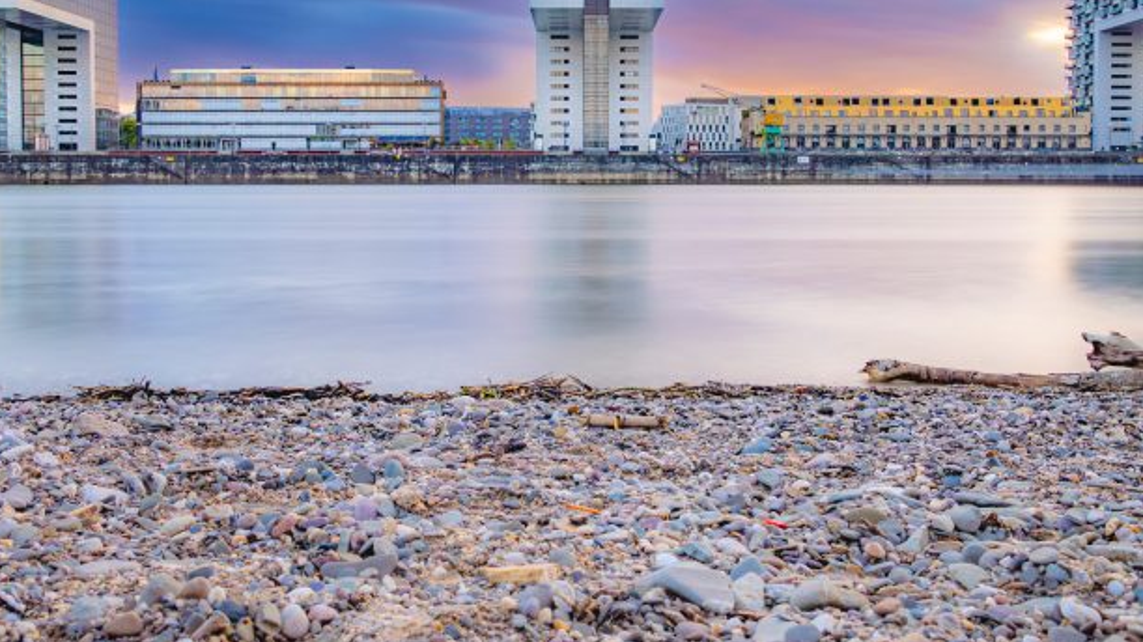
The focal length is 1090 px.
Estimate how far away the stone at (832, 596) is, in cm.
433.4
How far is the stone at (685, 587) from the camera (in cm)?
441.4
